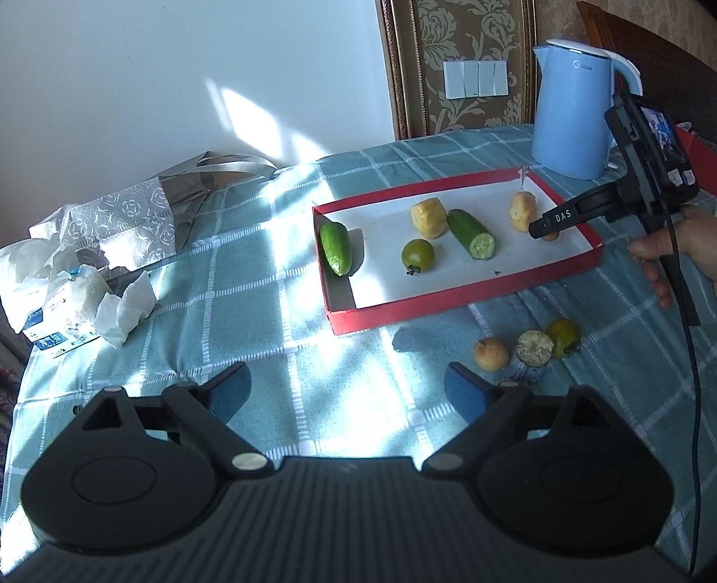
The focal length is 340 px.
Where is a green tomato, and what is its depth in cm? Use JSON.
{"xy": [419, 254], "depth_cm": 32.9}
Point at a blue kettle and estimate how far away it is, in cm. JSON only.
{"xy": [571, 134], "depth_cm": 41.4}
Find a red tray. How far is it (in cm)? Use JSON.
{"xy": [377, 294], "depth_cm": 34.0}
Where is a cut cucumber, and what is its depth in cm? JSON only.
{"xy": [464, 225], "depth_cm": 35.1}
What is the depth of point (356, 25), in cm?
55.3
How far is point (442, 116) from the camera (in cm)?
66.4
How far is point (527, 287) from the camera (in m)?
0.308
